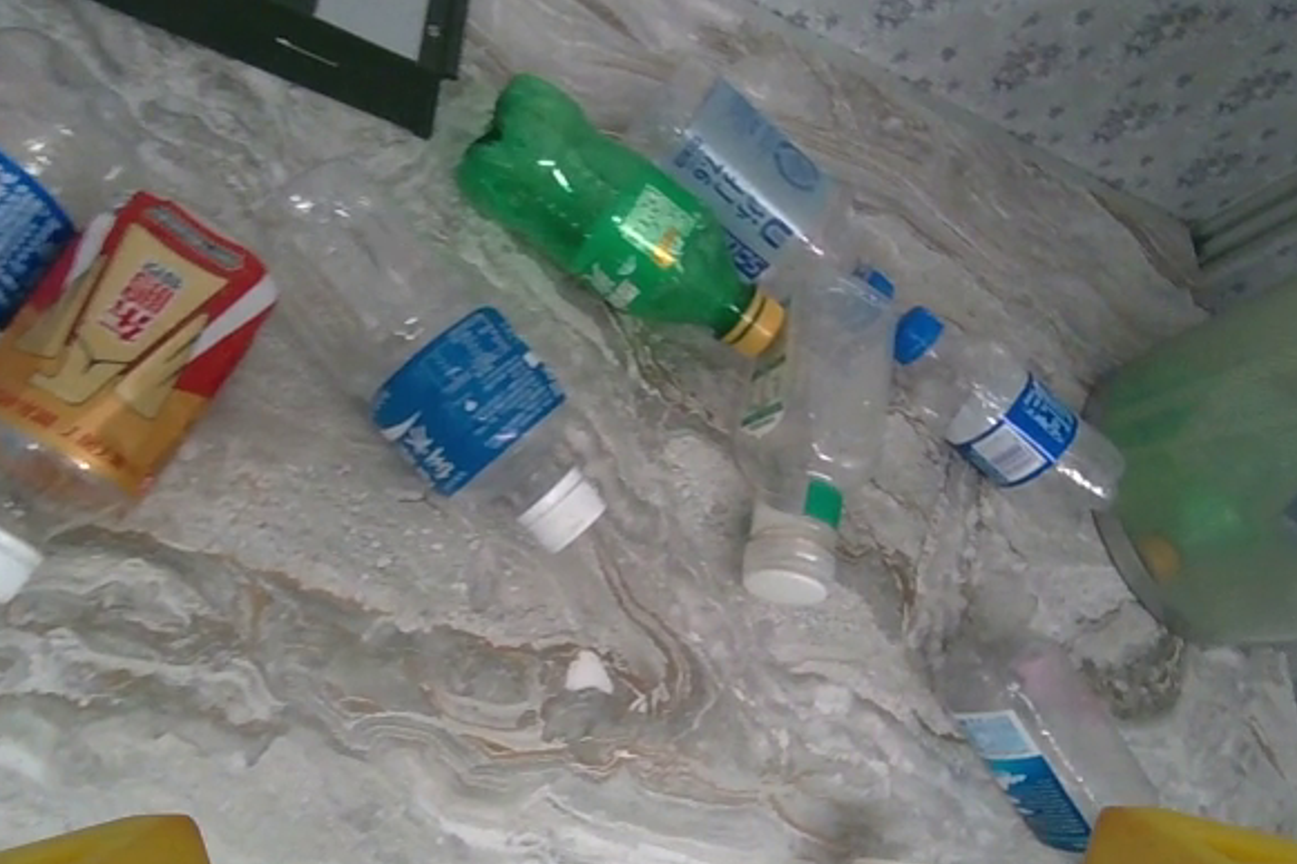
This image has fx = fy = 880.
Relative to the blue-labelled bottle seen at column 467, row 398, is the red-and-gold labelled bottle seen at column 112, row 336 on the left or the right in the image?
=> Left
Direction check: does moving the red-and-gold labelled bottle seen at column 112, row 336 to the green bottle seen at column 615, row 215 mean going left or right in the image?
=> Right
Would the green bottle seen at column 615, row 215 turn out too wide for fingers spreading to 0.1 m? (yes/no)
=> No
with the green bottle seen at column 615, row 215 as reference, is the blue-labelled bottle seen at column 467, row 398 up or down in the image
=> Down
